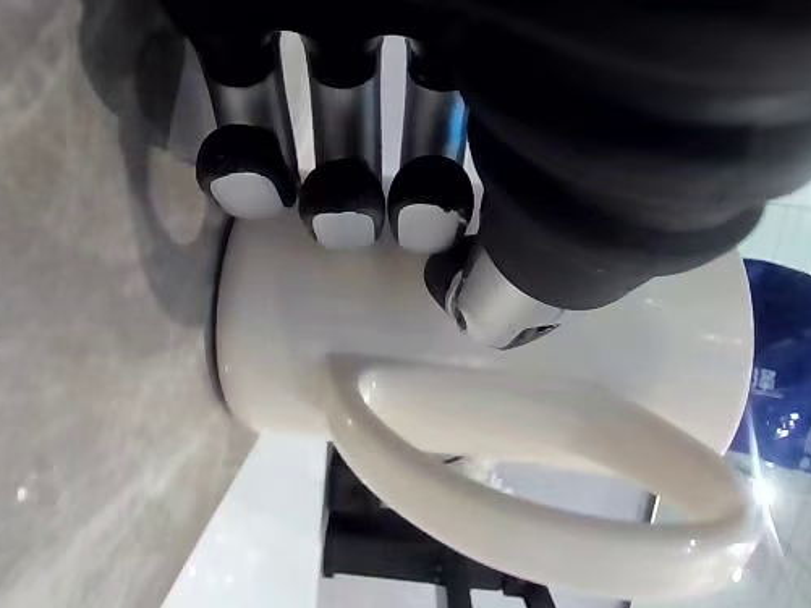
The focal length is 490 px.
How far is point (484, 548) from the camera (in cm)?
9.2
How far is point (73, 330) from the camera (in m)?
0.07
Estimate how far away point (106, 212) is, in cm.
7.8
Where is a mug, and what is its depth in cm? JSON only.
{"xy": [339, 351], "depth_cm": 11.8}
